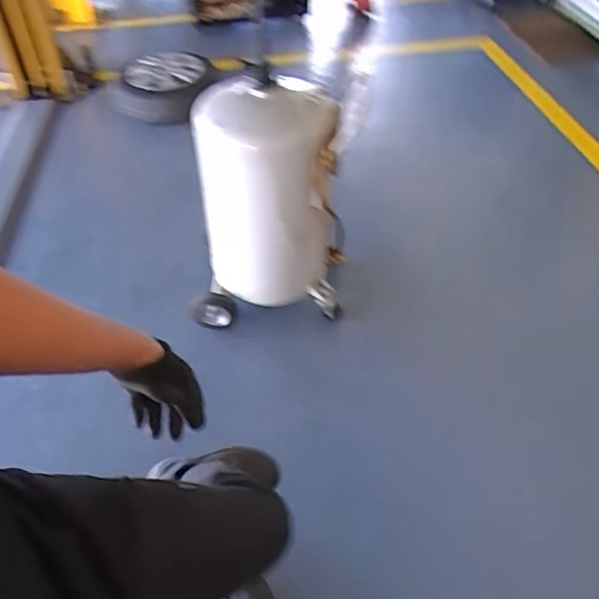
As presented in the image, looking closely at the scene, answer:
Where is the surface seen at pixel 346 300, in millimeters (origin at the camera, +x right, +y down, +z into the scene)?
(182, 0, 2184)

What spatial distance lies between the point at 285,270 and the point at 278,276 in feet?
0.145

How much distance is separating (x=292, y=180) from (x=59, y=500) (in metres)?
1.068

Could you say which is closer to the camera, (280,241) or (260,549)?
(260,549)

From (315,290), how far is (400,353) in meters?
0.336

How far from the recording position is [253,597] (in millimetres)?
1127

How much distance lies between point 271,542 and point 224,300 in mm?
1044

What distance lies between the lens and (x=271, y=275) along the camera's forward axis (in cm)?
182.3

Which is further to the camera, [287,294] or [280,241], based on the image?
[287,294]

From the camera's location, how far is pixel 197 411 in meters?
0.635

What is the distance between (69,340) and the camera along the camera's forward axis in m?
0.490

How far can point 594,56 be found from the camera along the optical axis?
245.9 cm

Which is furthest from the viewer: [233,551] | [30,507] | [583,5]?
[583,5]

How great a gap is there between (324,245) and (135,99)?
56.75 inches

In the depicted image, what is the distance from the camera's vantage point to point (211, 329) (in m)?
1.783

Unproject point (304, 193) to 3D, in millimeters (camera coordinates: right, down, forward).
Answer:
(12, -287, 1460)

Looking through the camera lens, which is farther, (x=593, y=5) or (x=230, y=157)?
(x=593, y=5)

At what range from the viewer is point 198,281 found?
2090 mm

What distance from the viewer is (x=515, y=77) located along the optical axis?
2355 mm

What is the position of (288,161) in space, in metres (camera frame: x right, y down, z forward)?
(-0.028, -0.345, 1.349)

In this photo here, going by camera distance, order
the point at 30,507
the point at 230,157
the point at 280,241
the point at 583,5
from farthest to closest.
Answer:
the point at 583,5
the point at 280,241
the point at 230,157
the point at 30,507

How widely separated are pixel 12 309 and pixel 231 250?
1.368 metres

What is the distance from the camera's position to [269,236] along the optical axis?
168.7cm
